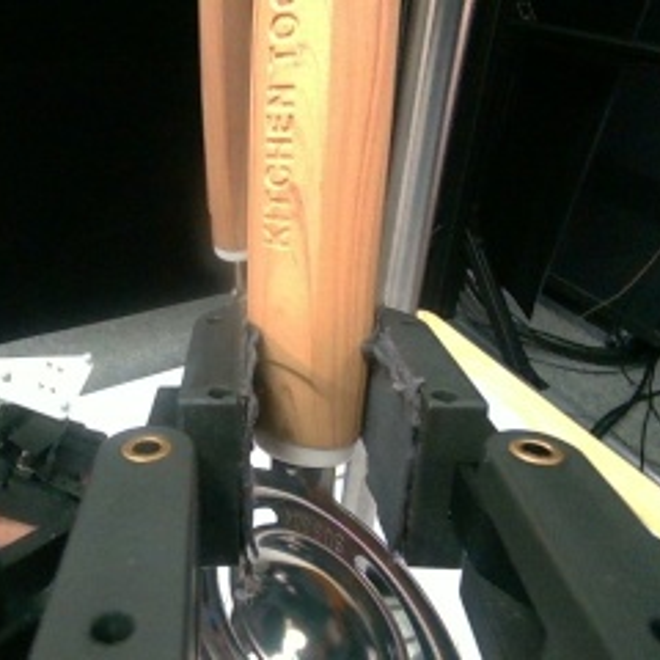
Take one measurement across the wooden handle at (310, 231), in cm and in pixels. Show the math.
Actual size ~ 2.1 cm
Edge pixels: (248, 229), (380, 234)
Apparent size = sqrt((380 - 248)**2 + (234 - 229)**2) = 132 px
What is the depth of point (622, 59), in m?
1.052
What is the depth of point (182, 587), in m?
0.052
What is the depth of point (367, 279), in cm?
9.4
